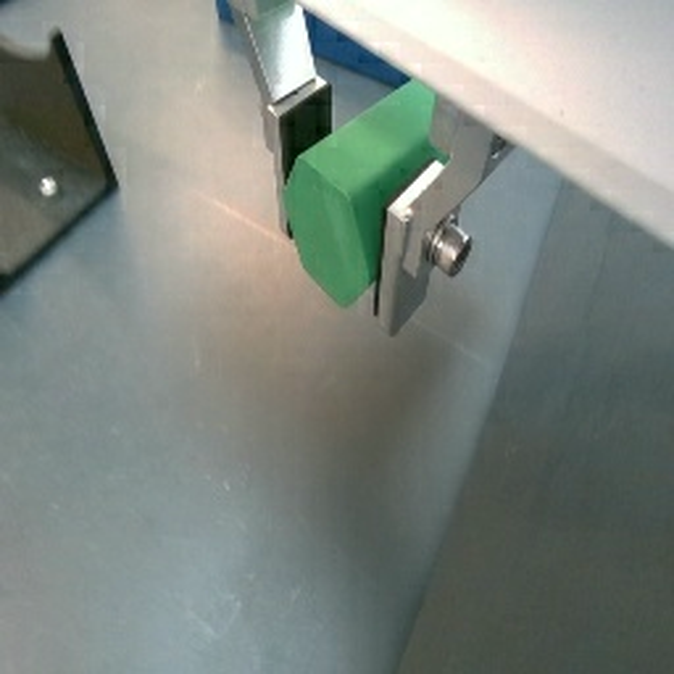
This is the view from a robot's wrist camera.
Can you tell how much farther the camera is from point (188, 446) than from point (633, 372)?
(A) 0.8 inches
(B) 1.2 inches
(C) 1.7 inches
C
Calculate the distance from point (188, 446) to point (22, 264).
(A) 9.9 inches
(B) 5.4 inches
B
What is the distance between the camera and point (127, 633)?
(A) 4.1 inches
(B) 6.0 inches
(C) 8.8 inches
B
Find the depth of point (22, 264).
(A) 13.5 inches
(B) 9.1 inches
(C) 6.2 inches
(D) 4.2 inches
B
